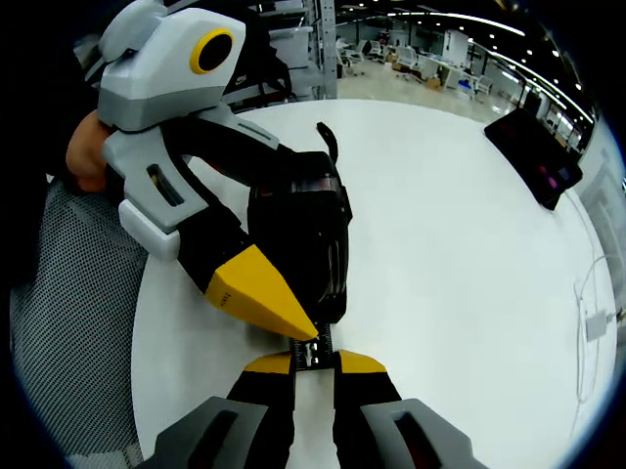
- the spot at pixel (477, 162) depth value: 22.6 centimeters
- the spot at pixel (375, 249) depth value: 15.8 centimeters
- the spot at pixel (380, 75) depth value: 263.3 centimeters
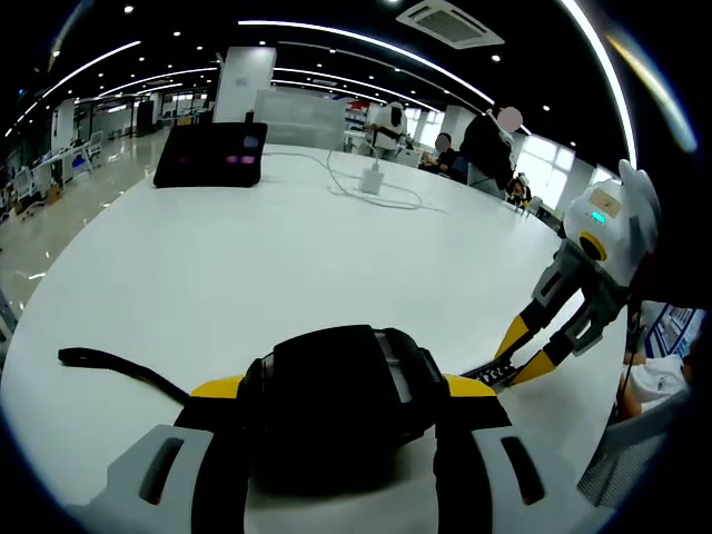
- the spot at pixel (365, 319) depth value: 20.4 centimeters
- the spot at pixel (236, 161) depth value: 38.5 centimeters
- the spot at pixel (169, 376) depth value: 11.2 centimeters
